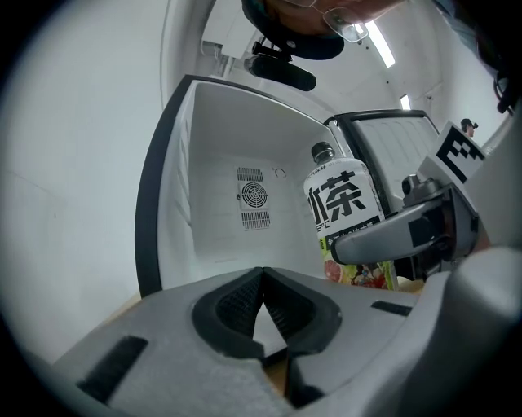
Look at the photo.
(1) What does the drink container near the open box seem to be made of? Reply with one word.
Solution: Plastic
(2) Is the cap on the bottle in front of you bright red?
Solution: No, the cap on the bottle is black.
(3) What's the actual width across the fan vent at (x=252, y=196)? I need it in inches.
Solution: 3.2 inches.
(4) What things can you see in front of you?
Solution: I can see an open white-lined box with a vent inside, a labelled bottle, gripper jaws, a black-and-white square marker, and part of a person wearing glasses.
